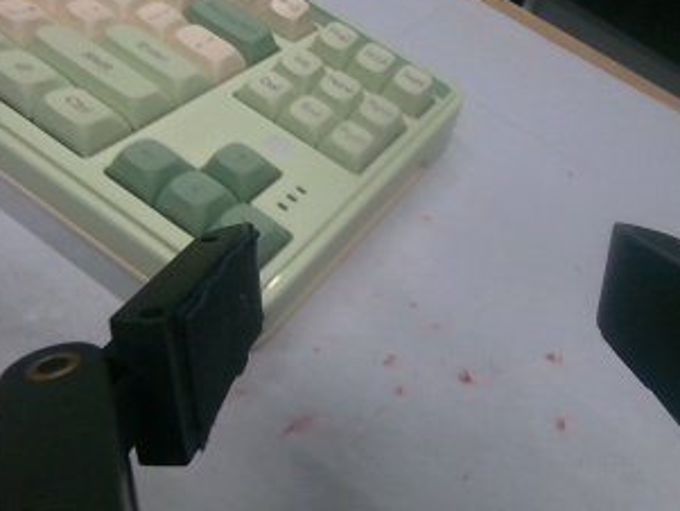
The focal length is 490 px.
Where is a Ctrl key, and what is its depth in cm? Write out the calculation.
Position in the image: (75, 118)
Edges: (66, 143), (98, 99)
Size in the image = √((98 - 66)² + (143 - 99)²) = 54 px
Physical size ≈ 1.7 cm
Distance from the camera = focal length × physical size / size in the image = 490 × 1.7 / 54 = 15.4 cm
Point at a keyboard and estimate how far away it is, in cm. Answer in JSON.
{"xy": [172, 98], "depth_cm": 16.9}
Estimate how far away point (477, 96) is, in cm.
29.6
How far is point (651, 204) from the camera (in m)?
0.279
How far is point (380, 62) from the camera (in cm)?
20.5
